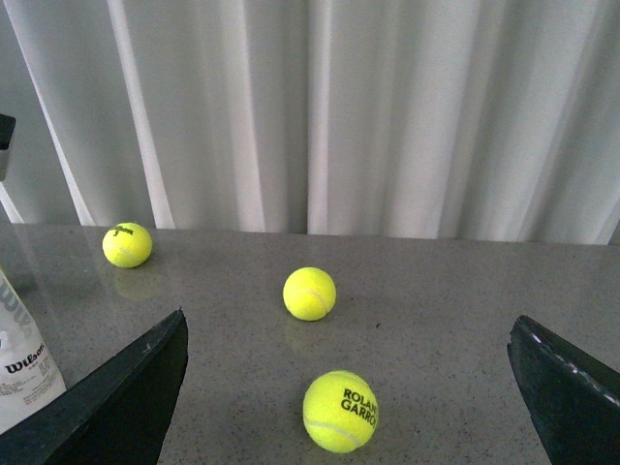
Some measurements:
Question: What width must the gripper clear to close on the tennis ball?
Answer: 69 mm.

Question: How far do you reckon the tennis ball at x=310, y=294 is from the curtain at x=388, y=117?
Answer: 326 mm.

